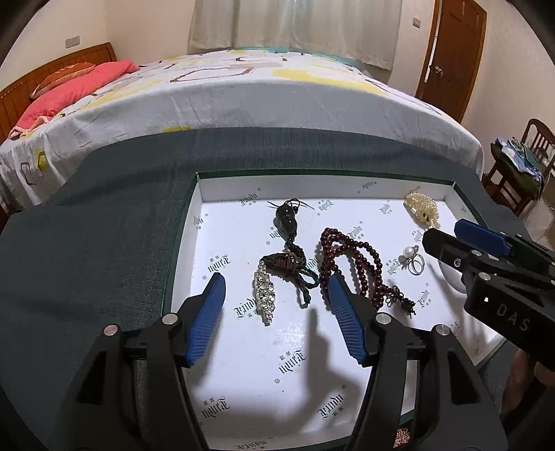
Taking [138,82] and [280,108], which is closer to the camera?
[280,108]

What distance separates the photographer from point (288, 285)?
15.6 cm

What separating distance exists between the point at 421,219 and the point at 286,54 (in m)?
1.48

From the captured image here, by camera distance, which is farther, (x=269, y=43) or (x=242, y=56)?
(x=269, y=43)

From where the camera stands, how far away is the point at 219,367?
0.11 m

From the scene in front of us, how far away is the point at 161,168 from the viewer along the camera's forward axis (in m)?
0.26

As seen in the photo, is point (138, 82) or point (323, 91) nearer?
point (323, 91)

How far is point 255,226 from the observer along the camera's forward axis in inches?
7.50

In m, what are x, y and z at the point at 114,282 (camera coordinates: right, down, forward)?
(-0.141, 0.050, 0.140)

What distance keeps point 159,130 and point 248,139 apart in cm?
21.0

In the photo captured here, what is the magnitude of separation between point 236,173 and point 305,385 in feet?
0.59

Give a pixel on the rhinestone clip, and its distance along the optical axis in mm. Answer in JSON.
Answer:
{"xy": [264, 292], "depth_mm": 145}

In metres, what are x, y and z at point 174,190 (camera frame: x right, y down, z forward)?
(-0.119, -0.038, 0.226)

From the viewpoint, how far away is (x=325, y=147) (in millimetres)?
324

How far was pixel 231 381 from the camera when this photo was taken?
10.6cm

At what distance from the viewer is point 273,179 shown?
7.83 inches

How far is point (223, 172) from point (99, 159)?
31.9 cm

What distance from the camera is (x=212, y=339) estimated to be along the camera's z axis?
0.12 meters

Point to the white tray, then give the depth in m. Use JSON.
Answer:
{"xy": [243, 364], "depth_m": 0.114}
